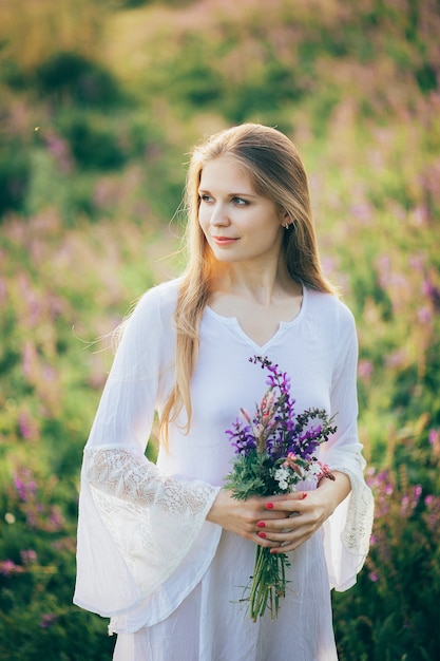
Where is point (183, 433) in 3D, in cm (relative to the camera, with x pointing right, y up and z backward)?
(-12, -33, -219)

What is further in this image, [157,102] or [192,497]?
[157,102]

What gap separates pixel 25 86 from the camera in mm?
8641

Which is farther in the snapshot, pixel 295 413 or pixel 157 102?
pixel 157 102

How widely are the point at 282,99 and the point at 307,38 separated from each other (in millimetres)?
985

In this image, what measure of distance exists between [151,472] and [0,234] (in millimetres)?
5164

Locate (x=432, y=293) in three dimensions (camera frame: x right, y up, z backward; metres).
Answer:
(1.44, 0.25, -4.71)

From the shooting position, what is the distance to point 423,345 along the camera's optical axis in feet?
14.6

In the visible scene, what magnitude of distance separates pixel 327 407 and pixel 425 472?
1700 millimetres

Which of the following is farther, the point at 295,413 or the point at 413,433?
the point at 413,433

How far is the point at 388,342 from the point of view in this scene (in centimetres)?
469

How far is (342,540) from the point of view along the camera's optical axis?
2.55 meters

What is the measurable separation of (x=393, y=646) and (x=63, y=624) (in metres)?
1.53

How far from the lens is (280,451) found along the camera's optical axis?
1.89 m

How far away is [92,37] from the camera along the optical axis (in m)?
9.17

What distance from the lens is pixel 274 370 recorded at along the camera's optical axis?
190 centimetres

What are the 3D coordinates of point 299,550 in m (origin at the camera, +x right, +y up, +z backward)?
(0.26, -0.72, -2.27)

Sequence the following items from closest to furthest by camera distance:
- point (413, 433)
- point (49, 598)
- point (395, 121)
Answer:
1. point (49, 598)
2. point (413, 433)
3. point (395, 121)

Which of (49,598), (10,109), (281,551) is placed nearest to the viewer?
(281,551)

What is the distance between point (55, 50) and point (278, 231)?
760 centimetres

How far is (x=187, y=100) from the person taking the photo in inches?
333

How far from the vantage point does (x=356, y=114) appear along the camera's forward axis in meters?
7.01

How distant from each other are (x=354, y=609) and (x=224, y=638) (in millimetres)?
1224
